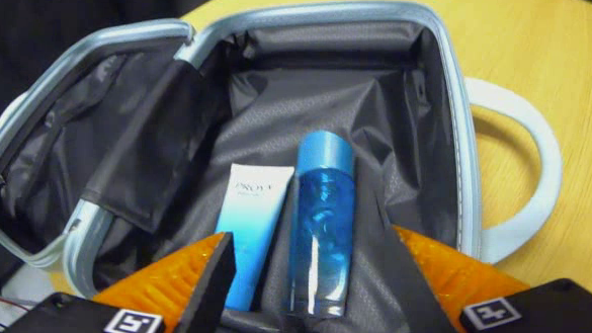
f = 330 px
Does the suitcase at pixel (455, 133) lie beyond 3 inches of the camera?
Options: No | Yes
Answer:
Yes
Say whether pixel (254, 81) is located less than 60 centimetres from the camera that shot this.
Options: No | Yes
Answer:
Yes
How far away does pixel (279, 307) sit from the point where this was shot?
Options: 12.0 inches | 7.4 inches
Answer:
7.4 inches
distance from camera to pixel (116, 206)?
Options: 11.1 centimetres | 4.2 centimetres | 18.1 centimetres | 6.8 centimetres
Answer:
18.1 centimetres
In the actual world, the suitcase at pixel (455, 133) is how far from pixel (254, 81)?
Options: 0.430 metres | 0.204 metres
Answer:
0.204 metres
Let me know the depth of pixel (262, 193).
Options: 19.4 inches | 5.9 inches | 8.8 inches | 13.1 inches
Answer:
8.8 inches
